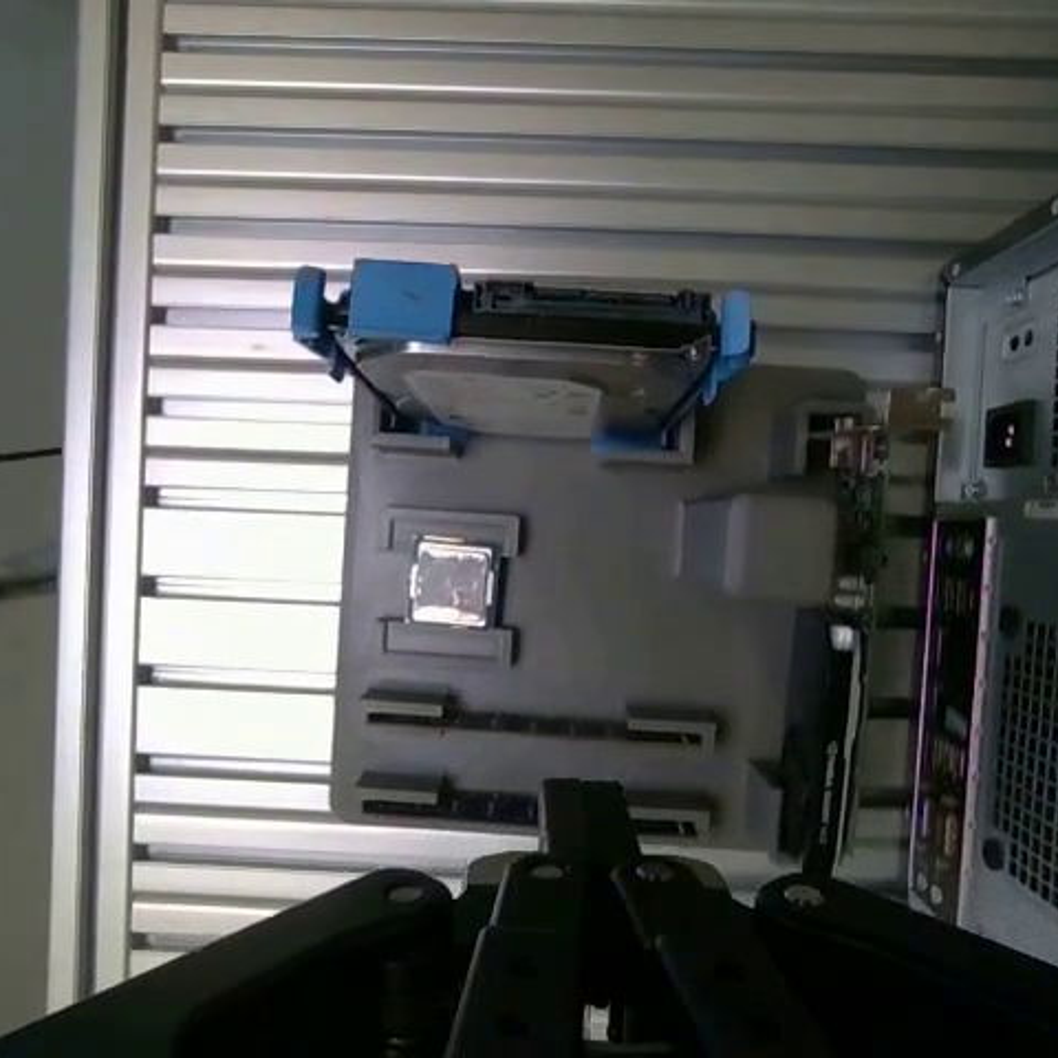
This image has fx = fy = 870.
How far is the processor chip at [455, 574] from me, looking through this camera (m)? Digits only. 0.36
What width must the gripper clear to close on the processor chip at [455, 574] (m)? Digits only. 0.03
